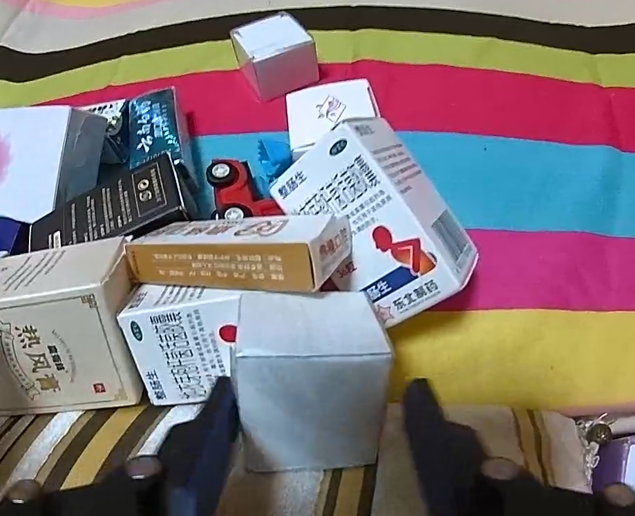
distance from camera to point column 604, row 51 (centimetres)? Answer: about 25.6 centimetres
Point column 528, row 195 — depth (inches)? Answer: about 7.9 inches
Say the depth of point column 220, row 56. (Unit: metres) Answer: about 0.285 metres
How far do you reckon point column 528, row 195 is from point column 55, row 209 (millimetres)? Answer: about 239 millimetres
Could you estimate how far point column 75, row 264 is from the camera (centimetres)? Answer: about 13.6 centimetres
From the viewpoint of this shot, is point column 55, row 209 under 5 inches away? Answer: no
